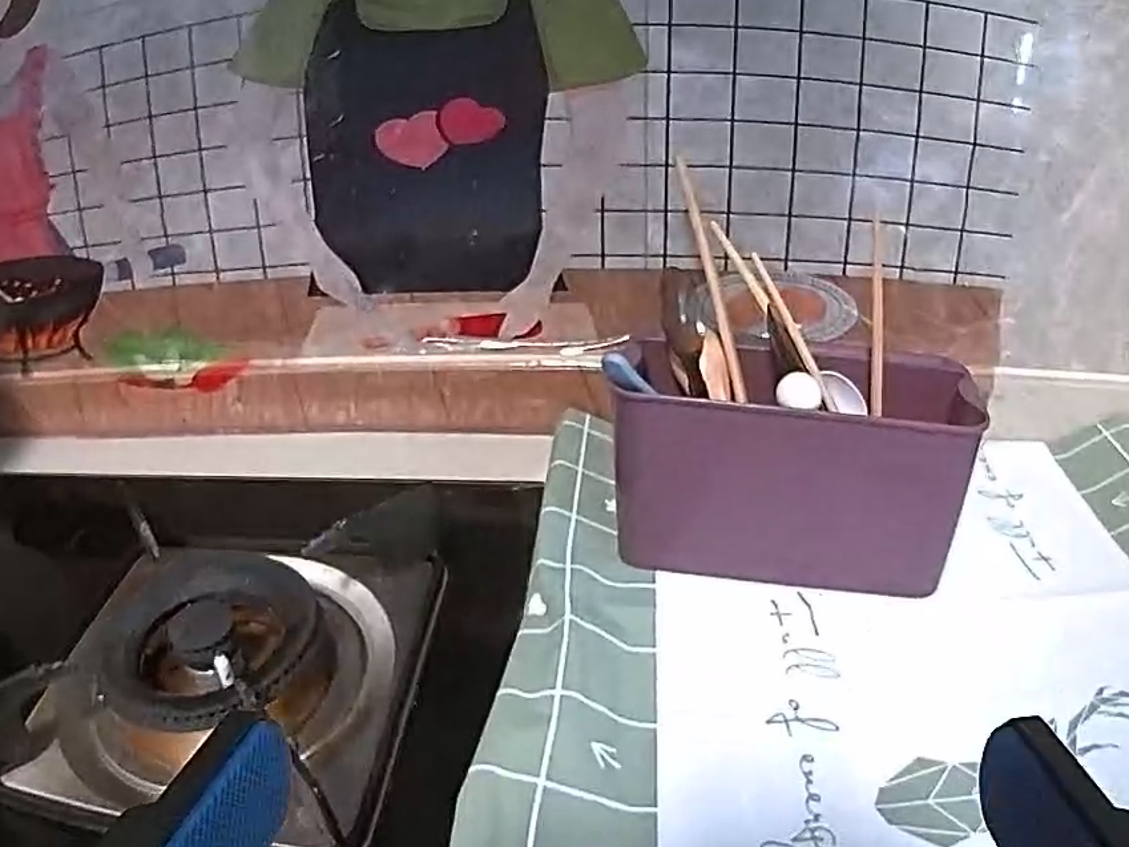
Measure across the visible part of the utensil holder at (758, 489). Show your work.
True size ≈ 17.9 cm
Edges: (616, 452), (970, 479)
Size in the image = sqrt((970 - 616)^2 + (479 - 452)^2) = 355 px
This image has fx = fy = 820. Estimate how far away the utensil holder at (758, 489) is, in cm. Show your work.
Distance from the camera = focal length * true size / size in the image = 820 * 17.9 / 355 = 41.3 cm
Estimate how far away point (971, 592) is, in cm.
42.4
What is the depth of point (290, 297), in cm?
54.2
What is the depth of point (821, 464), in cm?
39.1
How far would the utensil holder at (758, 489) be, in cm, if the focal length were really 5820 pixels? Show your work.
Distance from the camera = focal length * true size / size in the image = 5820 * 17.9 / 355 = 293.5 cm
